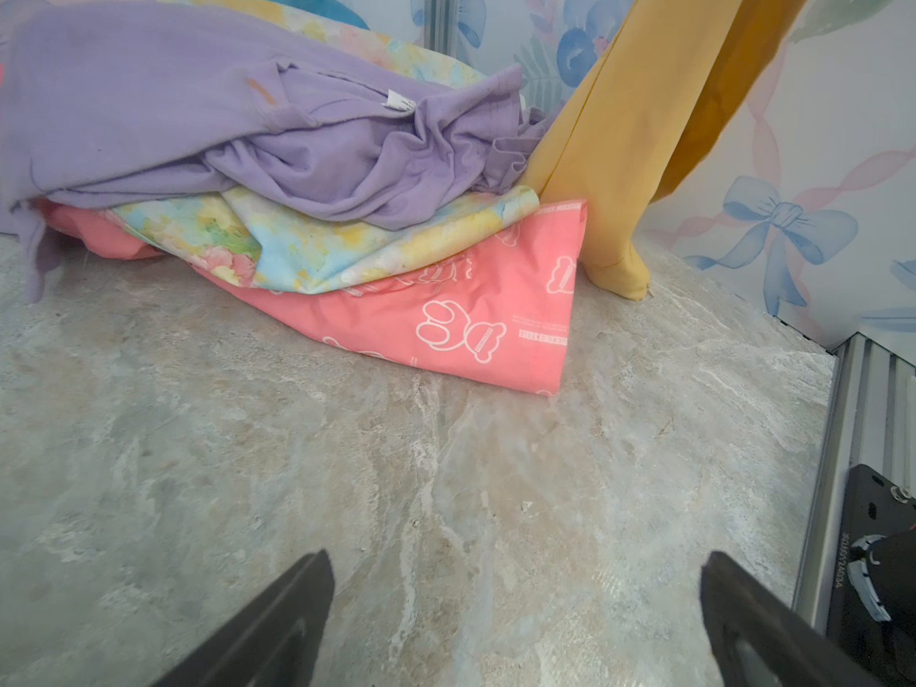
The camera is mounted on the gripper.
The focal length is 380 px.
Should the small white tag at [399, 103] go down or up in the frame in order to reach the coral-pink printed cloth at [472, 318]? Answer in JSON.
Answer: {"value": "down"}
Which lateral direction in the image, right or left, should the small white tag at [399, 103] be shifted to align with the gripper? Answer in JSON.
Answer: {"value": "right"}
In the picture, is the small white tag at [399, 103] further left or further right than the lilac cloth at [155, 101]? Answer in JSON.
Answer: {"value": "right"}
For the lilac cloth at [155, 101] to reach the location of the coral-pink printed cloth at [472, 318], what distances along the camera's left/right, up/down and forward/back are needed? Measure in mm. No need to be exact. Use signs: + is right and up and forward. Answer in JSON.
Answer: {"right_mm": 181, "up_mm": -116, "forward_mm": 73}
